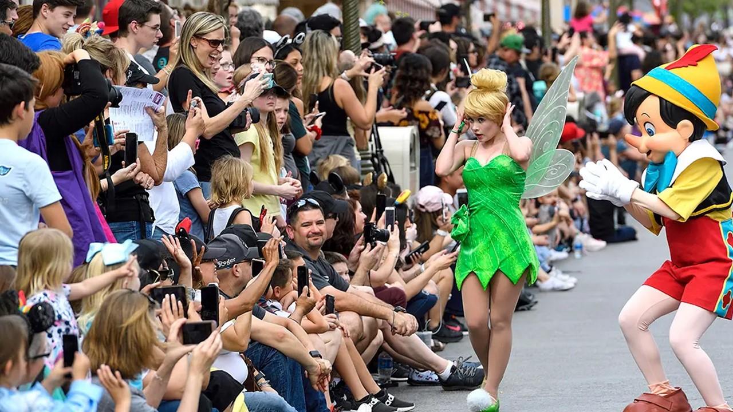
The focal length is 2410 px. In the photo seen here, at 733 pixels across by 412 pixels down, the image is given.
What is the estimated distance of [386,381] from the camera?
50.6 ft

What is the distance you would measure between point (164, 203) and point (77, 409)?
5.16 m

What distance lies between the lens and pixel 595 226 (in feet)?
98.3

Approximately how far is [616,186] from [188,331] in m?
3.32

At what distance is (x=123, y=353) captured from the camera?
866 cm

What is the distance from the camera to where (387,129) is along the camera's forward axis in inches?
847

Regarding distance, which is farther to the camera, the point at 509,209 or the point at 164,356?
the point at 509,209

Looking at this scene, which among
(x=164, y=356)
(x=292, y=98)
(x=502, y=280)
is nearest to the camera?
(x=164, y=356)

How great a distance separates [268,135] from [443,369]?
1862 millimetres

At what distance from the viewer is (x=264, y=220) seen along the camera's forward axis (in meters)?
13.2

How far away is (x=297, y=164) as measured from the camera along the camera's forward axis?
17101mm

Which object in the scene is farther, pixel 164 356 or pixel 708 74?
pixel 708 74

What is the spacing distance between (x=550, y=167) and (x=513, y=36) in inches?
617

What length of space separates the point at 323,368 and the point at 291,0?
77.9 feet

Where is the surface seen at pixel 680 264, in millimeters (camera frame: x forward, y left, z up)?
(12050, -1567, -293)

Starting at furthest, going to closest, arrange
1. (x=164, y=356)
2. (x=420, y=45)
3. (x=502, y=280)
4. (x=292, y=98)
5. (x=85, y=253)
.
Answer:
1. (x=420, y=45)
2. (x=292, y=98)
3. (x=502, y=280)
4. (x=85, y=253)
5. (x=164, y=356)

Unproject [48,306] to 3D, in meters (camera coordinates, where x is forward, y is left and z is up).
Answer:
(8.35, 1.10, -0.35)

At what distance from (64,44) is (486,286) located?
2.60 metres

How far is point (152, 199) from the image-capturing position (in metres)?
13.0

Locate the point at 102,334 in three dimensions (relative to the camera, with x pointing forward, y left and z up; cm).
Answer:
(867, 95, -46)

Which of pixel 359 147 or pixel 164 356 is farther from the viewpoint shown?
pixel 359 147

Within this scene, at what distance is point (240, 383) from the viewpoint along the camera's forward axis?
35.5 ft

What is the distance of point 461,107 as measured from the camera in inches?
543
